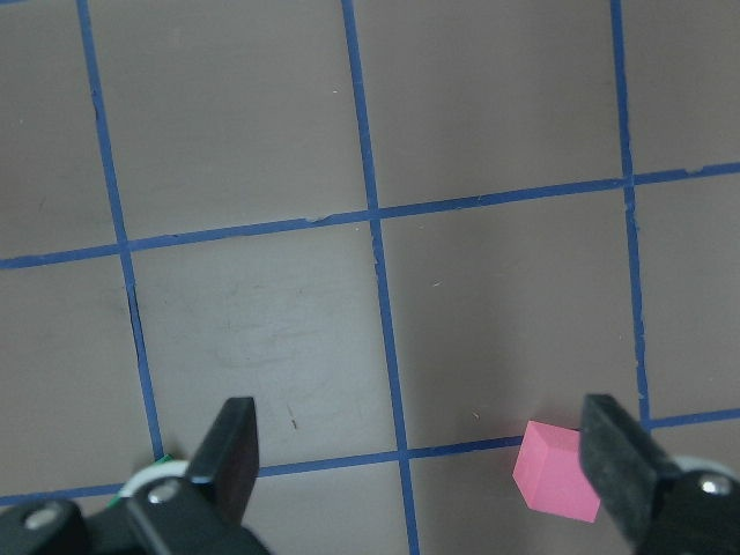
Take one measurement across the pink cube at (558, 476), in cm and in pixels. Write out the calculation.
Actual size ≈ 7.9 cm
Endpoints: (551, 512), (569, 430)
Size in pixels = √((569 − 551)² + (512 − 430)²) = 84 px
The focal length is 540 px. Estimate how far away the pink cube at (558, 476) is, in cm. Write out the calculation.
Depth = focal length × actual size / size in pixels = 540 × 7.9 / 84 = 50.8 cm
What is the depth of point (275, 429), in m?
0.528
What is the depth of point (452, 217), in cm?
50.5
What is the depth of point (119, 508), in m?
0.100
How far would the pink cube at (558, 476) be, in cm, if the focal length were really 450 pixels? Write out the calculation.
Depth = focal length × actual size / size in pixels = 450 × 7.9 / 84 = 42.3 cm
